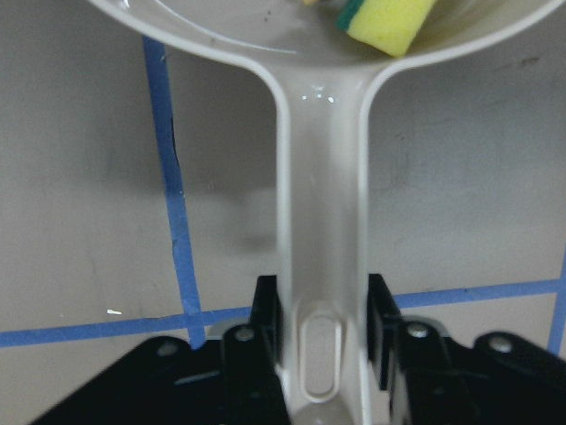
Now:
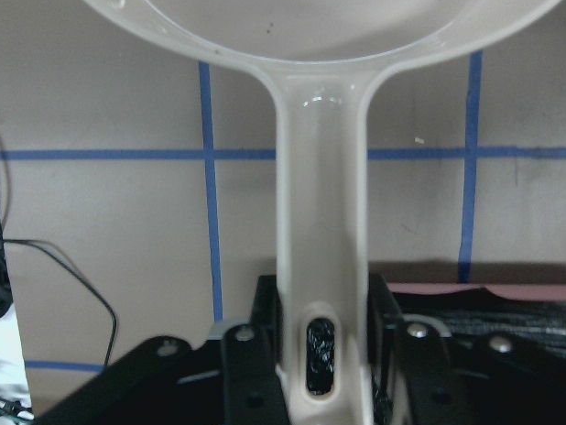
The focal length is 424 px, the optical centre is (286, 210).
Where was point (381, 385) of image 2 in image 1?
on the gripper
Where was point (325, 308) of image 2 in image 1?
moved
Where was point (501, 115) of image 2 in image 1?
[225, 238]
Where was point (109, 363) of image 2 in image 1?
out of view
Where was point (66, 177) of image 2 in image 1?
out of view
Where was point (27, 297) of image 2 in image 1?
out of view
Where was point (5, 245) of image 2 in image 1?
out of view
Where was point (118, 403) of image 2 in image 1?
on the gripper
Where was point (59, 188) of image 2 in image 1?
out of view
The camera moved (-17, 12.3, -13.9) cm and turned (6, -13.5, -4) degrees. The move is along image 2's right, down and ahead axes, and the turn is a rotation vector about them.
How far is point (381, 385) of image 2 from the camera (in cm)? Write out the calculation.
Same point in image 1: it moves with the camera, so can't triangulate
Depth ≈ 12.3 cm
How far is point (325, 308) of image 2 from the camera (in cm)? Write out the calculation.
Same point in image 1: it moved, so can't triangulate
Depth ≈ 15.2 cm
